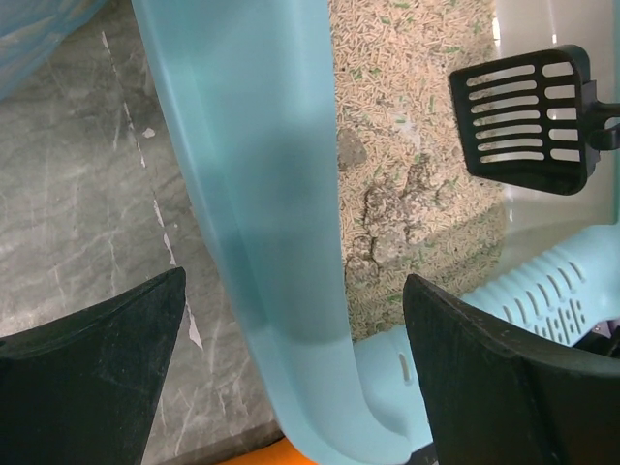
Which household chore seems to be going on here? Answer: Cleaning a litter box
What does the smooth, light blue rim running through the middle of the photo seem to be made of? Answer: Plastic
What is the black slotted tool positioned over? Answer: A tray of tan granules
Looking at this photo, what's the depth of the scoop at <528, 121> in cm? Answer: About 28.1 centimeters.
